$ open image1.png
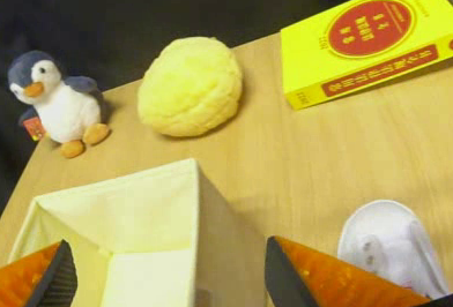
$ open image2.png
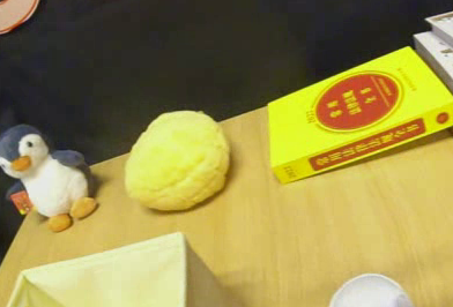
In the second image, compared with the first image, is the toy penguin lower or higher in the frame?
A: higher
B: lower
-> B
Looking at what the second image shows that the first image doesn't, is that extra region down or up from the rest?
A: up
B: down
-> A
